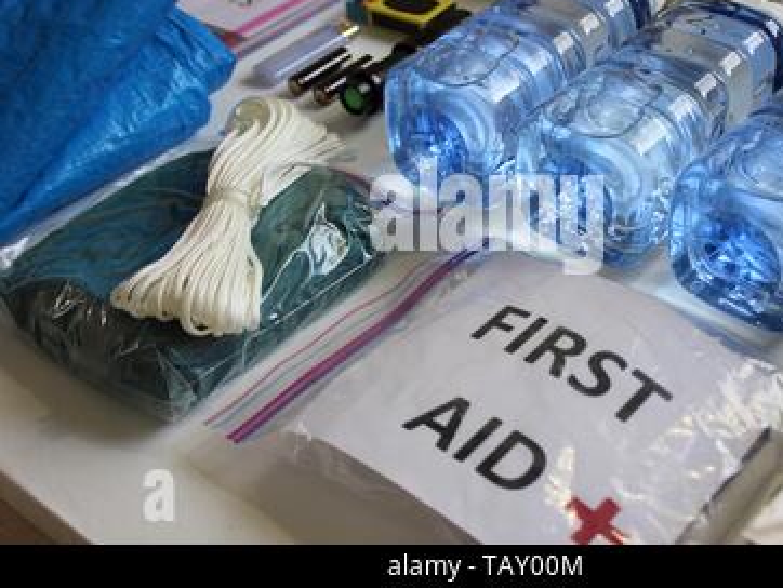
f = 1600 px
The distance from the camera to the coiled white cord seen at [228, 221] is 87.9 centimetres.
